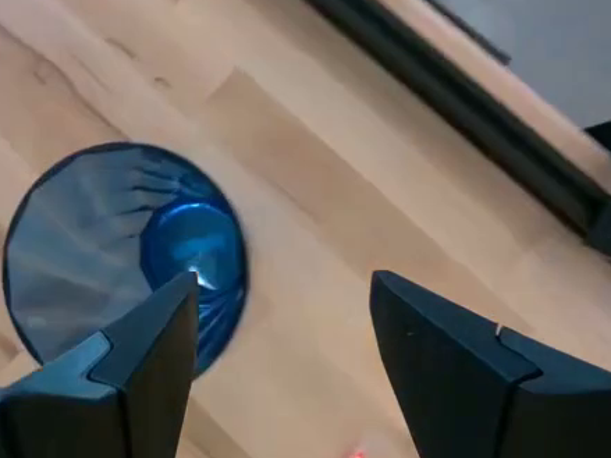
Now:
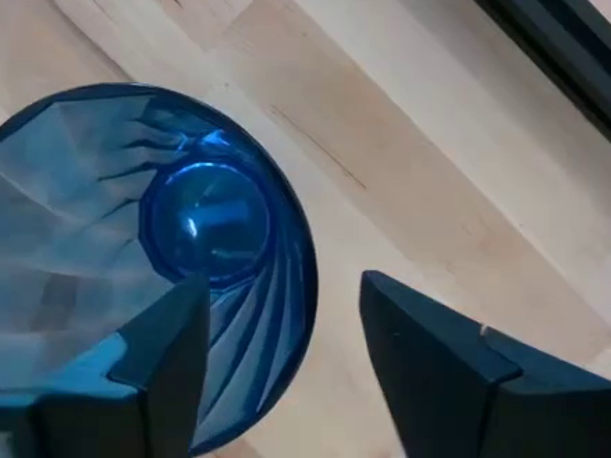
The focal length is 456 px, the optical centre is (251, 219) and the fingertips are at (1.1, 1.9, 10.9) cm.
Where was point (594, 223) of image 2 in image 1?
[501, 239]
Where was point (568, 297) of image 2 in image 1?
[489, 300]
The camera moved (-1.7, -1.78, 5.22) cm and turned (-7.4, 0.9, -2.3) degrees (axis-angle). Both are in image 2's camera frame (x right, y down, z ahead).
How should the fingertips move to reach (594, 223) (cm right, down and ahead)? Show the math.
In image 1: (501, 239)
Lens distortion: small
Without the rotation = (501, 239) rotated by (7.4, -0.9, 2.3) degrees = (492, 190)
Parallax in x = 492 - 594 = -102 px
Pixels from centre = 492 - 251 = 241 px
Depth = (focal length × move right - pixels from centre × move ahead) / parallax = (456 × (-1.7) - 241 × 5.22) / (-102) = (-775.2 - 1258.02) / (-102) = -2033.22 / (-102) = 19.9 cm
Right of the camera ≈ 15.2 cm
Down from the camera ≈ 0.2 cm
Offset = (right, down, depth) - fingertips = (15.2, 0.2, 19.9) - (1.1, 1.9, 10.9) = (14.1, -1.7, 9.0) cm
Would the fingertips close on that exact spot? no
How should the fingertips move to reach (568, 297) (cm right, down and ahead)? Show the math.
In image 1: (489, 300)
Lens distortion: small
Without the rotation = (489, 300) rotated by (7.4, -0.9, 2.3) degrees = (474, 249)
Parallax in x = 474 - 568 = -94 px
Pixels from centre = 474 - 251 = 223 px
Depth = (focal length × move right - pixels from centre × move ahead) / parallax = (456 × (-1.7) - 223 × 5.22) / (-94) = (-775.2 - 1164.06) / (-94) = -1939.26 / (-94) = 20.6 cm
Right of the camera ≈ 14.5 cm
Down from the camera ≈ 3.6 cm
Offset = (right, down, depth) - fingertips = (14.5, 3.6, 20.6) - (1.1, 1.9, 10.9) = (13.4, 1.7, 9.7) cm
Would the fingertips close on that exact spot? no
